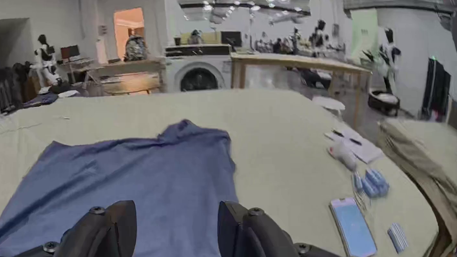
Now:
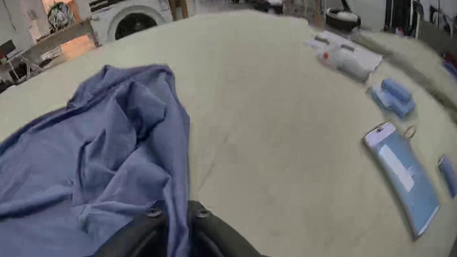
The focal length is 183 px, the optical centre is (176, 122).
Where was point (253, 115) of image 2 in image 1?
[270, 177]
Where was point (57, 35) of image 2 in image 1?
[130, 64]
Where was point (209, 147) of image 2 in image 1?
[242, 188]
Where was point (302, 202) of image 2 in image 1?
[281, 223]
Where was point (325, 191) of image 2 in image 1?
[295, 221]
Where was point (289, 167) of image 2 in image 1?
[279, 206]
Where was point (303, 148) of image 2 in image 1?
[290, 200]
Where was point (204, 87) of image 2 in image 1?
[246, 155]
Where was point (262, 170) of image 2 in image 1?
[265, 204]
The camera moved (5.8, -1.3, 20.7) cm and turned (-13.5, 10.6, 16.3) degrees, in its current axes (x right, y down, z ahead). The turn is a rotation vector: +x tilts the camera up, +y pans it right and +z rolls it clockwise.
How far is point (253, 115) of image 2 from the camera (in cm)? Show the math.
Match in image 1: (270, 177)
Lens distortion: too large to triangulate
Depth by eye: about 23.6 cm
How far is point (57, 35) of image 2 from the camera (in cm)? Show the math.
Match in image 1: (130, 64)
Lens distortion: too large to triangulate
Depth by eye: about 121.5 cm
